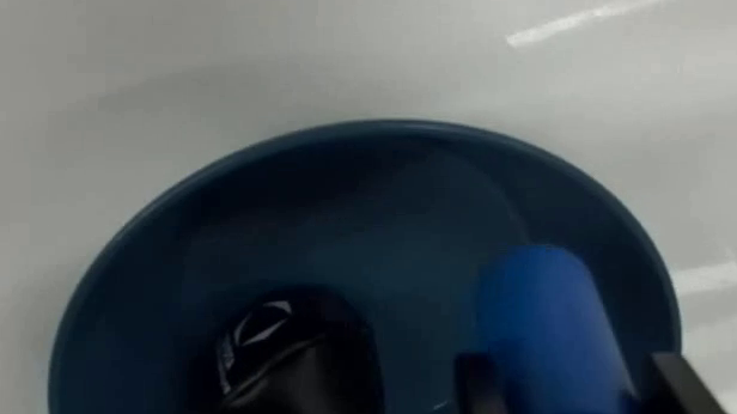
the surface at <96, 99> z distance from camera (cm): 25.9
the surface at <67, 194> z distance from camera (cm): 27.2
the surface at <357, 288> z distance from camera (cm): 29.7
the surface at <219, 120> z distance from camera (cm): 26.6
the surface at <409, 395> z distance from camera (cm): 32.1
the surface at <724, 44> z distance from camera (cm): 27.3
